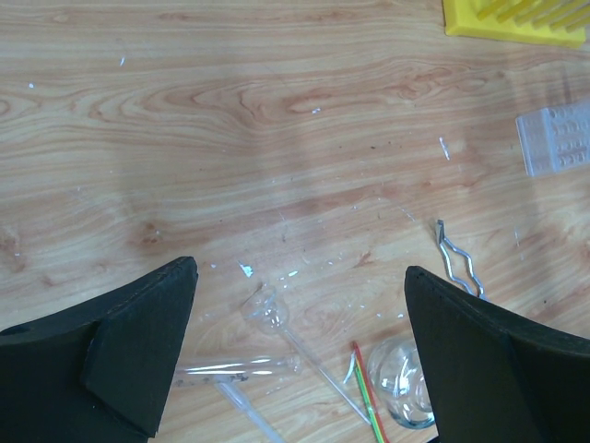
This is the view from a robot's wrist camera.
point-to-point distance the surface at (299, 19)–the surface at (41, 312): 32.2 centimetres
the surface at (216, 365) range from camera: 29.4 centimetres
which nearer the surface at (41, 297) or the surface at (315, 241): The surface at (41, 297)
the surface at (72, 411) depth estimate: 7.1 centimetres
the surface at (41, 312) camera range: 25.0 centimetres
the surface at (320, 204) z distance from camera: 33.6 centimetres
